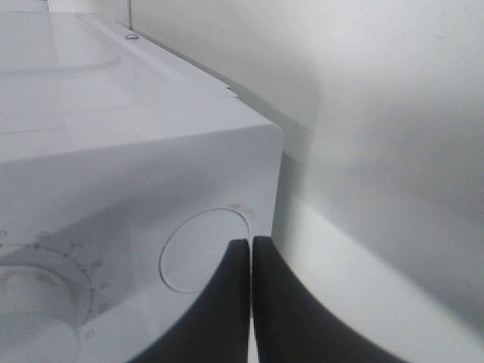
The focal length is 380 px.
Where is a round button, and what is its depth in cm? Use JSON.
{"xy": [198, 253], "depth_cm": 13.2}
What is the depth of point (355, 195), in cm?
13.1
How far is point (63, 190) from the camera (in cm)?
9.9
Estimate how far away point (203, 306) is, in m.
0.080
